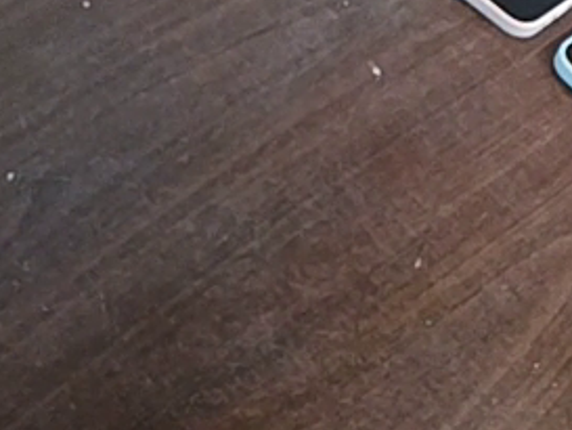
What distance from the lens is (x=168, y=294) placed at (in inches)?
12.44

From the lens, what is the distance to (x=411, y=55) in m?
0.377

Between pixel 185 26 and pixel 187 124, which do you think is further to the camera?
pixel 185 26

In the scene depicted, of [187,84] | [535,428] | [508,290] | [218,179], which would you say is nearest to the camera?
[535,428]

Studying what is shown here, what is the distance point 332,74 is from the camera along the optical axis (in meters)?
0.372

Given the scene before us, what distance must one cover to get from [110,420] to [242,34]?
22.0cm

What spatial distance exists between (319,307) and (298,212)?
0.159ft

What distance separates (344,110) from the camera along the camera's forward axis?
361 mm

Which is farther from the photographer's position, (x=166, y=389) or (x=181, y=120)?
(x=181, y=120)

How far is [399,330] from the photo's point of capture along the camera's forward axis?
0.305 m

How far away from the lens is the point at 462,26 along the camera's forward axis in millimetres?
387

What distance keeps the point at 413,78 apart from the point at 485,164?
0.062m

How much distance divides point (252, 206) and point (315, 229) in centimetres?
3.2

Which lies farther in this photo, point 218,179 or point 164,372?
point 218,179

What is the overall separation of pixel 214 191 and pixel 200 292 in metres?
0.052

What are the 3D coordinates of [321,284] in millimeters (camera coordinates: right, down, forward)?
(16, 31, 316)

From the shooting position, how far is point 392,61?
375 millimetres

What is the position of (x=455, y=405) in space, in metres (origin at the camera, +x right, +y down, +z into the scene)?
(0.073, 0.080, 0.288)

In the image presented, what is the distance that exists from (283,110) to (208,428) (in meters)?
0.165

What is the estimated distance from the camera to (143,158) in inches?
13.83

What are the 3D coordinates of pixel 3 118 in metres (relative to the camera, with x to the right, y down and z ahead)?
(-0.156, -0.056, 0.369)

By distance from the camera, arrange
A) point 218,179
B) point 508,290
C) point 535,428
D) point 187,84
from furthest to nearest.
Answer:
1. point 187,84
2. point 218,179
3. point 508,290
4. point 535,428

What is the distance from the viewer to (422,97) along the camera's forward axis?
1.193 feet
